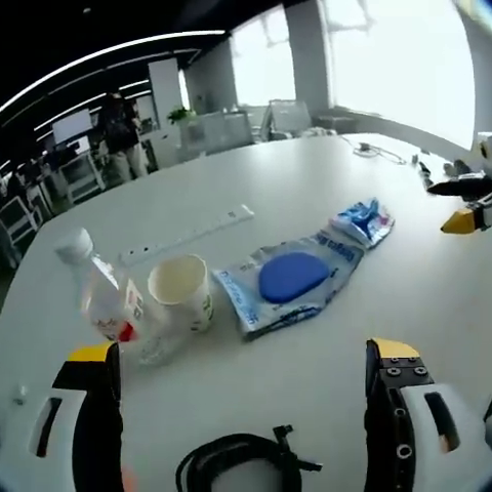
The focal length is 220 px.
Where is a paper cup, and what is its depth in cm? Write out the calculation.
Position in the image: (177, 282)
Opposite edges: (174, 259), (185, 327)
Size in the image = sqrt((185 - 174)**2 + (327 - 259)**2) = 69 px
Physical size ~ 8.0 cm
Distance = focal length * physical size / size in the image = 220 * 8.0 / 69 = 25.5 cm
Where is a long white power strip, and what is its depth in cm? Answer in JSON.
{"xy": [239, 214], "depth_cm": 46.6}
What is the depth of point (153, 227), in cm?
47.7
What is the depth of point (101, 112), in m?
1.715
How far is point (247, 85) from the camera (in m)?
3.158
